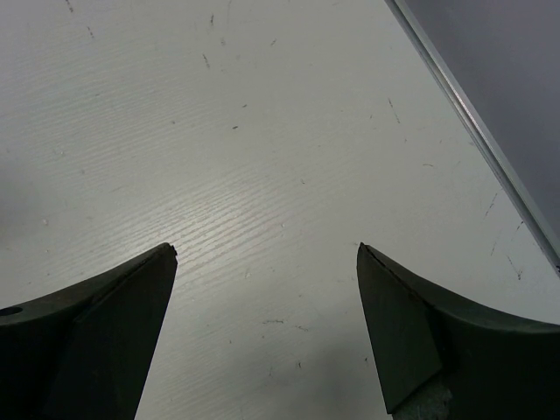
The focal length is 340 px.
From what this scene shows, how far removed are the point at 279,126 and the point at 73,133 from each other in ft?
0.557

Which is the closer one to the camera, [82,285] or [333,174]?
[82,285]

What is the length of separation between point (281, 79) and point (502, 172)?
0.228 meters

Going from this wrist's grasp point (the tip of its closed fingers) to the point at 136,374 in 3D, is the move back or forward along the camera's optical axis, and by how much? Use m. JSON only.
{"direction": "back", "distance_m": 0.039}

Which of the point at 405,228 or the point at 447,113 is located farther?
the point at 447,113

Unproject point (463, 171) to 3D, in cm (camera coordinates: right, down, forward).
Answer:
(16.2, -3.8, 30.1)

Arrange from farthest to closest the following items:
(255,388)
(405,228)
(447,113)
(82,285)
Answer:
(447,113)
(405,228)
(255,388)
(82,285)

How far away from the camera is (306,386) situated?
0.825ft

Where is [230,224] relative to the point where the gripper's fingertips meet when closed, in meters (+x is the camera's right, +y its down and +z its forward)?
(-0.033, -0.009, 0.123)

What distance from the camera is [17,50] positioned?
0.945 feet

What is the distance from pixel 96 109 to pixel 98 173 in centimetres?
5.6

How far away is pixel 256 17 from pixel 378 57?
0.119 meters

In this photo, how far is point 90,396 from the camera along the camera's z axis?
0.084m

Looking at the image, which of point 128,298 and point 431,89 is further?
point 431,89

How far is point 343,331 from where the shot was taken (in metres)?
0.263

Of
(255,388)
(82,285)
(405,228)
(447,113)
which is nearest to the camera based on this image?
(82,285)

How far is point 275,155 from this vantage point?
289 mm

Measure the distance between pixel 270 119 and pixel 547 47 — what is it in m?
0.232

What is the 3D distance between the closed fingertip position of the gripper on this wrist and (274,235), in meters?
0.124

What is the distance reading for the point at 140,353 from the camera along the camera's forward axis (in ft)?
0.368

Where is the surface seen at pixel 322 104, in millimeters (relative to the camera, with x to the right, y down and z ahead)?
(37, -98, 303)

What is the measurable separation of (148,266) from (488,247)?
279 millimetres

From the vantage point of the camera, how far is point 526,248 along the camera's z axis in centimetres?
29.0

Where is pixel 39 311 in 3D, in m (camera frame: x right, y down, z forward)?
(-0.053, 0.021, 0.075)

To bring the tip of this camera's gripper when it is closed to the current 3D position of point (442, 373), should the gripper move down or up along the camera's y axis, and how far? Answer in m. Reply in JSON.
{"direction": "down", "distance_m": 0.017}

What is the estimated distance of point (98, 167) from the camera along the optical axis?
273mm

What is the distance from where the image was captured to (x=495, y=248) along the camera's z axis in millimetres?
288
